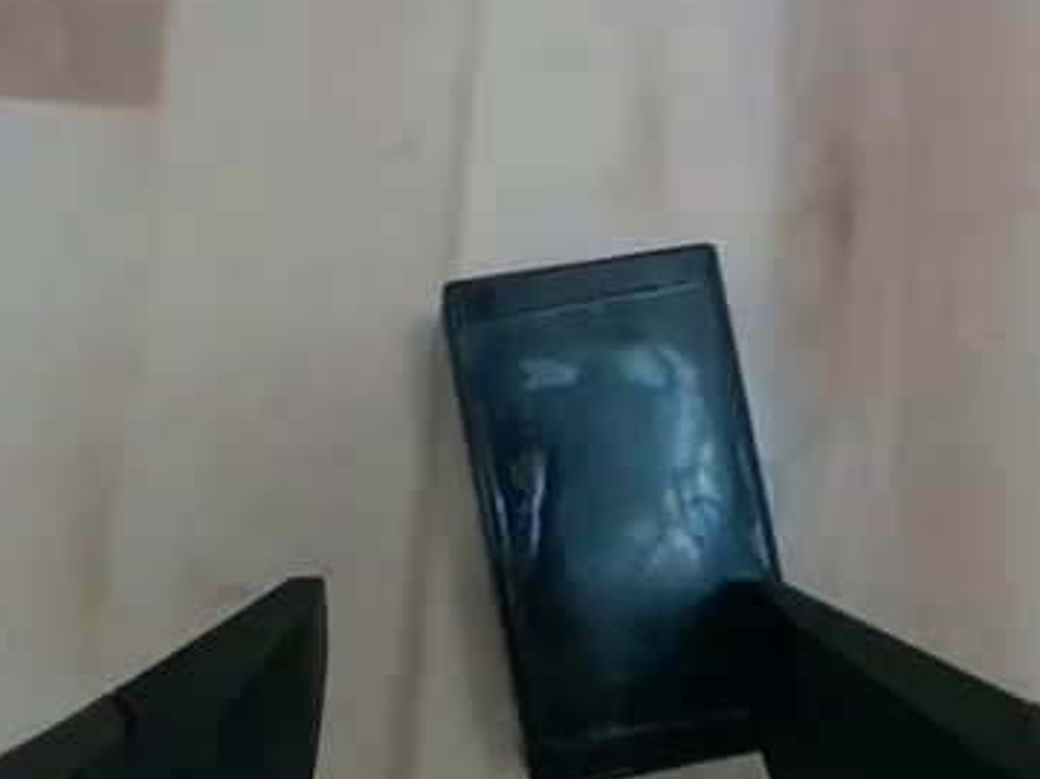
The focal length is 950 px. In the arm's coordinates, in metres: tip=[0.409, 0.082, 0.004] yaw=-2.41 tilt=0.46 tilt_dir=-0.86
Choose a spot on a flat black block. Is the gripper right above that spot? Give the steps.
Flat black block: pixel (621, 516)
Spot straight below the gripper: (540, 618)
Gap right in the picture ≈ 0.007 m
Gap up in the picture ≈ 0.011 m
Picture right, in the arm's axes = (cos(yaw), sin(yaw)) = (cos(-2.41), sin(-2.41)) = (-0.744, -0.668)
Picture up, in the arm's axes = (-sin(yaw), cos(yaw)) = (0.668, -0.744)
Move = gap right * picture right + gap up * picture up = 0.007 * (-0.744, -0.668) + 0.011 * (0.668, -0.744) = (0.002, -0.013) m
Goal = tip + move = (0.409, 0.082) + (0.002, -0.013) = (0.411, 0.069) m
Distance to move = sqrt(0.002^2 + (-0.013)^2) = 0.013 m
Lined up (within 0.02 m)? 0.013 < 0.02, so yes
